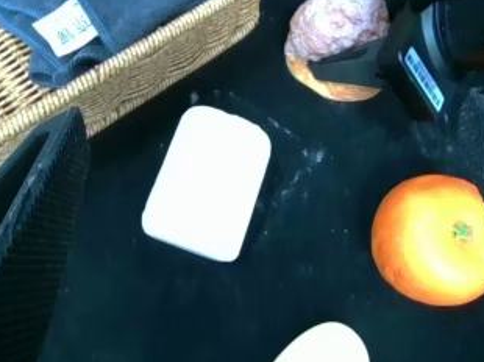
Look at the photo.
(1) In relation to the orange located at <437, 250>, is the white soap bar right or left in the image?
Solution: left
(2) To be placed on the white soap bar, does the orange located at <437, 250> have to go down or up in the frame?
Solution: up
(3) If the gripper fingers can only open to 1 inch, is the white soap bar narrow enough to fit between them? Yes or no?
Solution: no
